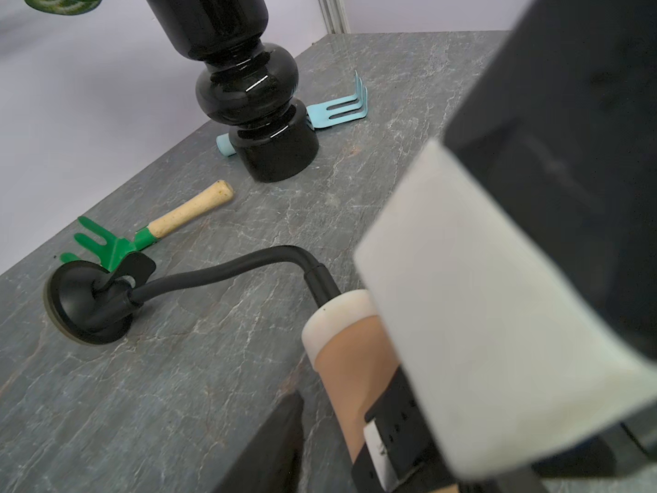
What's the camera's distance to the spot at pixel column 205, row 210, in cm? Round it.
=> 35cm
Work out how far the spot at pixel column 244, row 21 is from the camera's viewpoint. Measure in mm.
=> 270mm
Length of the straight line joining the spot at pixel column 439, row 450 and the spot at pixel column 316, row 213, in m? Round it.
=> 0.24m
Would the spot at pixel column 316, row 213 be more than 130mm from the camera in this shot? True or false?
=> true
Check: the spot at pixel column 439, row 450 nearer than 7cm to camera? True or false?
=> false
